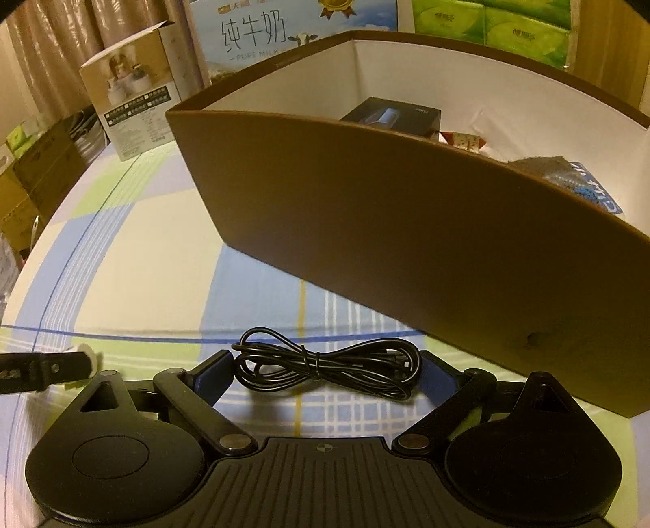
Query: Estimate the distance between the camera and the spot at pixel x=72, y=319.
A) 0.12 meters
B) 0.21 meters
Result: B) 0.21 meters
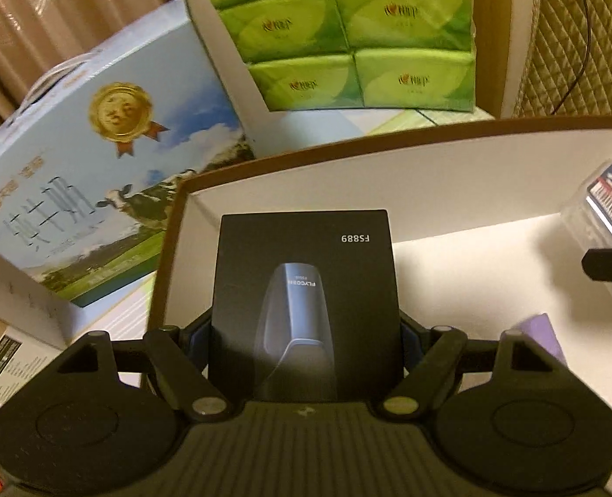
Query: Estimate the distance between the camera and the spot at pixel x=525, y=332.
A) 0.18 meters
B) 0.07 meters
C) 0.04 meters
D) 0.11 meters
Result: A) 0.18 meters
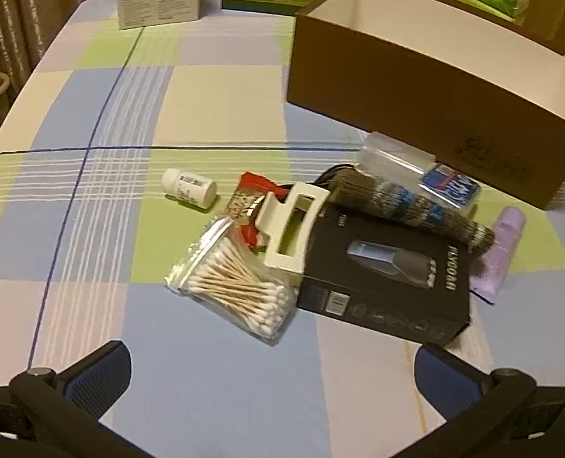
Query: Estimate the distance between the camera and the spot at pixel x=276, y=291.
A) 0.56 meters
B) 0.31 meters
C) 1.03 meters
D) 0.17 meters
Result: B) 0.31 meters
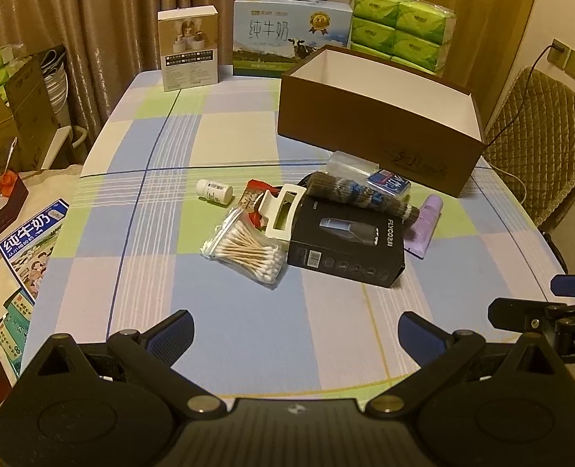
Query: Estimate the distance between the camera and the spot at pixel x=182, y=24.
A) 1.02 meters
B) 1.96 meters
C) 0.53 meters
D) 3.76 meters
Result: C) 0.53 meters
